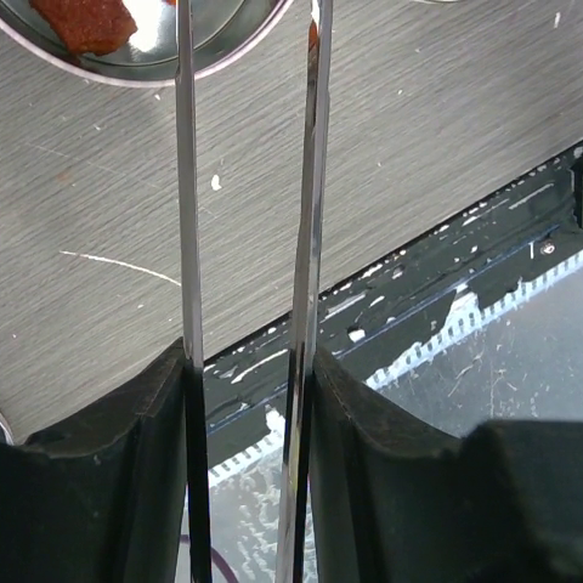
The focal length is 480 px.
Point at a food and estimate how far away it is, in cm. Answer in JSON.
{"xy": [96, 27], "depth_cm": 19.5}
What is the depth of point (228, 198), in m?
0.29
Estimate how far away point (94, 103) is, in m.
0.24
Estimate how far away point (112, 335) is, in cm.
31.3
